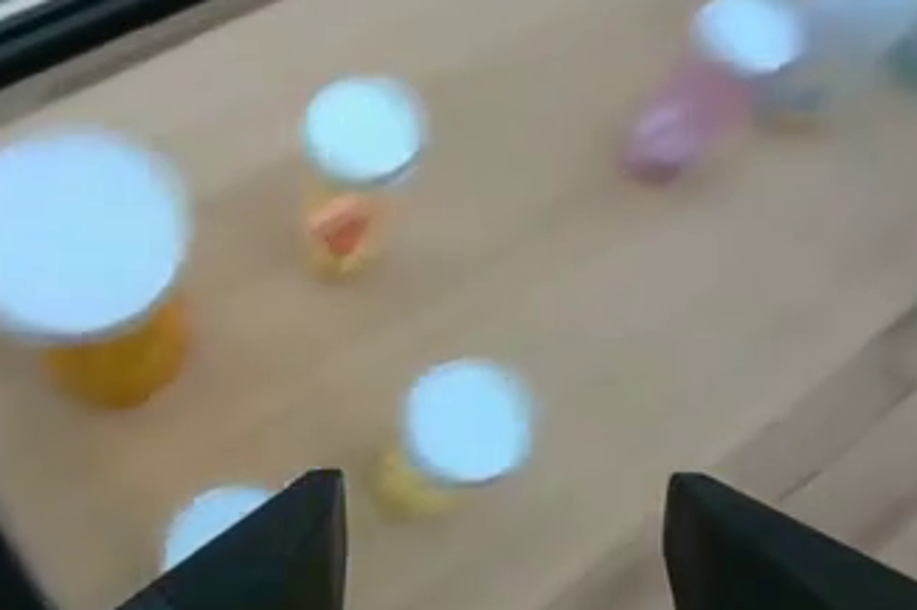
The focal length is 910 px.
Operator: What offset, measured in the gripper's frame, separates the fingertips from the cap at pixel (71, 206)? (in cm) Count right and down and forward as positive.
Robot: (-8.2, -2.0, +8.6)
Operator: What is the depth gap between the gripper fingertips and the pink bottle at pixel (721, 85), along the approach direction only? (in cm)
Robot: 15.7
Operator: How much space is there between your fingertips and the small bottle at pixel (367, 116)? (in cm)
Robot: 12.3
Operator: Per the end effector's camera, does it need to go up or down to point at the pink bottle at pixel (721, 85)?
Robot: up
